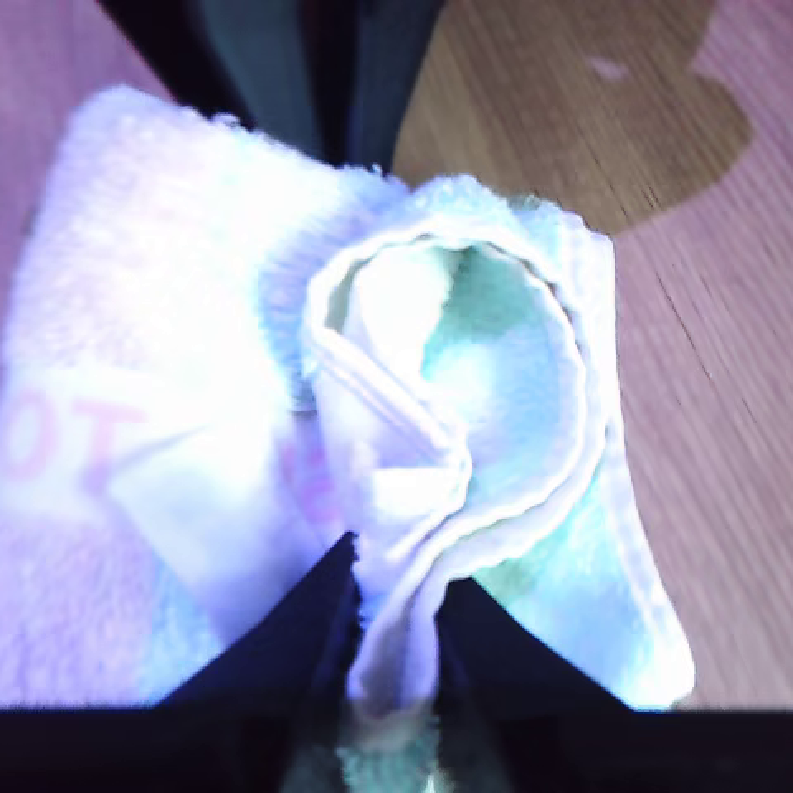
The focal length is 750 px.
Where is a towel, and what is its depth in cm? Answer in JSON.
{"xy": [273, 351], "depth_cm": 13.2}
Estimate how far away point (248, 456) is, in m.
0.130
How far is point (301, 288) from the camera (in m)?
0.133
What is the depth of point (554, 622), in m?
0.138
